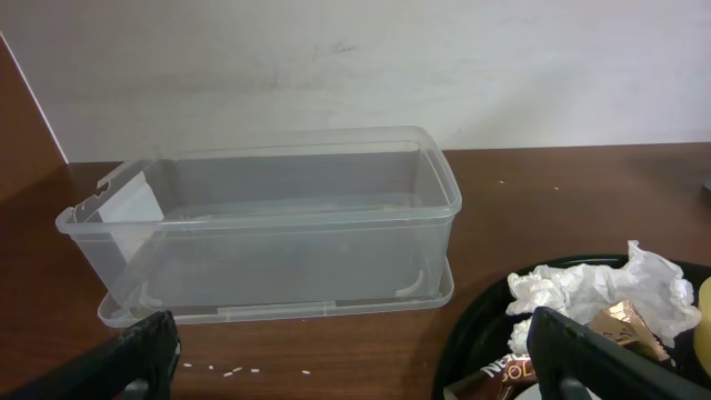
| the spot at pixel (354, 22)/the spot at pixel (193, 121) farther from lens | the spot at pixel (193, 121) |
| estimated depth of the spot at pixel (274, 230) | 26.8 centimetres |
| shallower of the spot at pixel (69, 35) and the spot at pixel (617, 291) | the spot at pixel (617, 291) |
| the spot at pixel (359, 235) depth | 27.8 centimetres |
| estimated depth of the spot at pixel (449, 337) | 27.1 centimetres |
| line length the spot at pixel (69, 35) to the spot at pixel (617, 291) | 76.3 centimetres |
